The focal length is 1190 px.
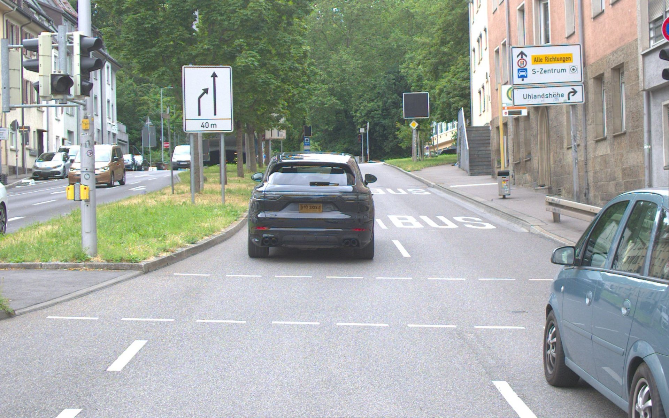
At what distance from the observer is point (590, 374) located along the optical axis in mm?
8492

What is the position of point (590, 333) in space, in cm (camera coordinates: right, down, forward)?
(176, 87, 811)

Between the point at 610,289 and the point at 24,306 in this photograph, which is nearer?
the point at 610,289

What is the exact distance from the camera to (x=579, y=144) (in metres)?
33.0

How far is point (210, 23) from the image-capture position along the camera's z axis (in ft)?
114

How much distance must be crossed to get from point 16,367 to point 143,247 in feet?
26.5

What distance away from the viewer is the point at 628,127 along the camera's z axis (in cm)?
2753

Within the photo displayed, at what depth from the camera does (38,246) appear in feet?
56.8

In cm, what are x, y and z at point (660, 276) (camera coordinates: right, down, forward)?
(204, 44, 742)

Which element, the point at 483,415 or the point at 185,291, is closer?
the point at 483,415

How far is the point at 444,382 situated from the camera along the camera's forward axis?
9.45 metres

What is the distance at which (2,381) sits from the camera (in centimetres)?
910

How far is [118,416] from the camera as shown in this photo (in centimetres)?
784

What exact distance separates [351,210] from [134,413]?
9710 millimetres

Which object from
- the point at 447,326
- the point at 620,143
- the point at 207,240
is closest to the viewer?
the point at 447,326

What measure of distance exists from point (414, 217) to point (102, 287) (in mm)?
14566

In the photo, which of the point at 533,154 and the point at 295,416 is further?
the point at 533,154

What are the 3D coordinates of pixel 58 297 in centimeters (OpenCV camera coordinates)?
(-314, 106, 1371)

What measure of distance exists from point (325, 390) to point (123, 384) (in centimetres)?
152

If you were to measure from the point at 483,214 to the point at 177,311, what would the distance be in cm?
1822

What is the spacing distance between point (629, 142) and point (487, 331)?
53.0 feet

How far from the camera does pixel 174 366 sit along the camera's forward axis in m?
9.75

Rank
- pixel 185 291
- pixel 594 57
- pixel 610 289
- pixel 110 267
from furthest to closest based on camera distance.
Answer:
pixel 594 57
pixel 110 267
pixel 185 291
pixel 610 289
